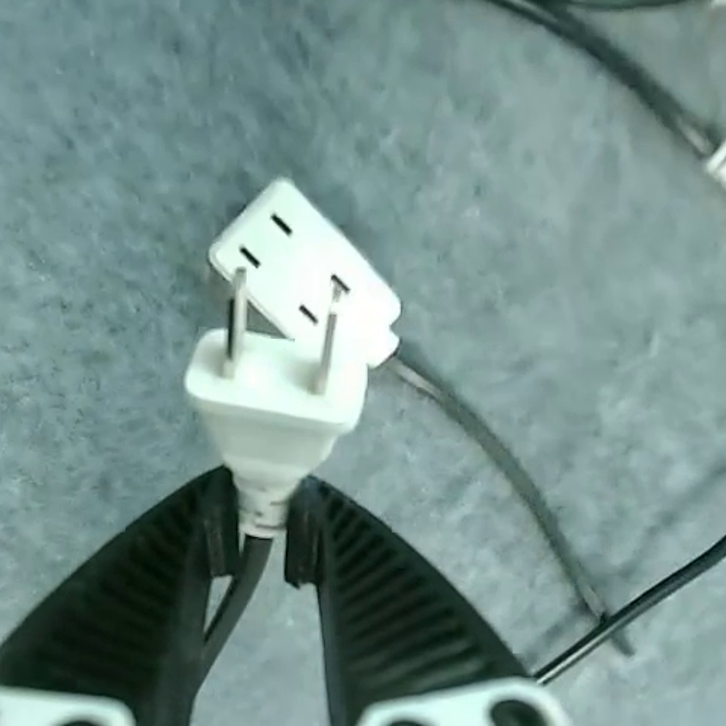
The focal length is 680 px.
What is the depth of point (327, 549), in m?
0.11
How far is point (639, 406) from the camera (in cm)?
20.8
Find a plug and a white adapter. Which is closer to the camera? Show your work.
Plug: at (276, 401), depth ~ 8.7 cm
White adapter: at (292, 253), depth ~ 17.7 cm
Comparison: 8.7 < 17.7
Answer: plug
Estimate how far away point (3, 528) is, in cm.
21.0
